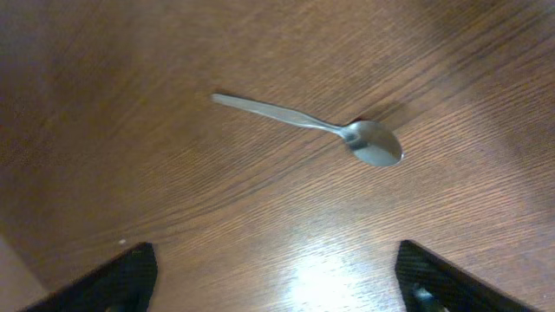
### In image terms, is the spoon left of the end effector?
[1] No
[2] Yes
1

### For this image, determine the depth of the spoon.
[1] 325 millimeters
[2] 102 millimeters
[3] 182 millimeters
3

